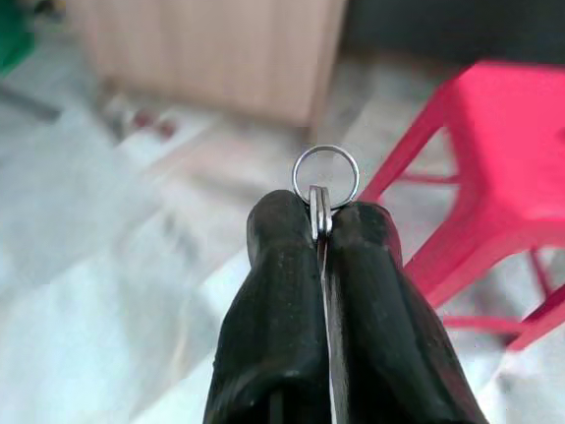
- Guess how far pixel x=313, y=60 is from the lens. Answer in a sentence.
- In this image, the depth of pixel x=313, y=60 is roughly 812 millimetres.
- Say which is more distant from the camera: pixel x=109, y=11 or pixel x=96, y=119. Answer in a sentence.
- In terms of distance to the camera, between pixel x=109, y=11 and pixel x=96, y=119 the larger belongs to pixel x=96, y=119.
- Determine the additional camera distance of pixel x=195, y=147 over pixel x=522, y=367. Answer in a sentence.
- The front-to-back separation from pixel x=522, y=367 back to pixel x=195, y=147 is 222 millimetres.
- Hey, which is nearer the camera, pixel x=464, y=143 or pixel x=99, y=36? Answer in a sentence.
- Measured from the camera, the closer of pixel x=464, y=143 and pixel x=99, y=36 is pixel x=464, y=143.
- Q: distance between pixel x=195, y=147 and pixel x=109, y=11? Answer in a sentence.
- Taking depth into account, pixel x=195, y=147 and pixel x=109, y=11 are 347 millimetres apart.
